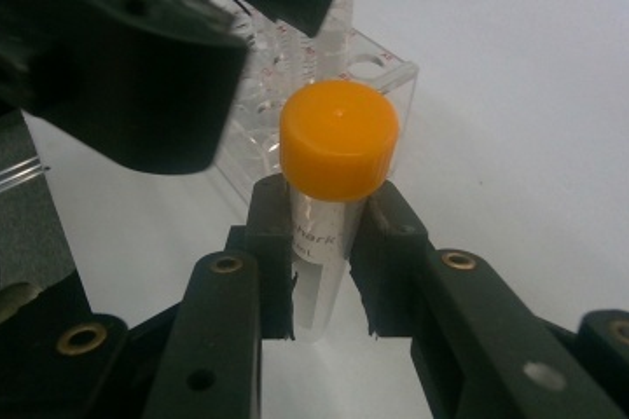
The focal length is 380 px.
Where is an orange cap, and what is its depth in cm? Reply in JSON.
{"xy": [338, 117], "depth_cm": 5.7}
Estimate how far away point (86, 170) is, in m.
0.239
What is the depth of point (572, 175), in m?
0.213
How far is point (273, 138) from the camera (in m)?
0.143
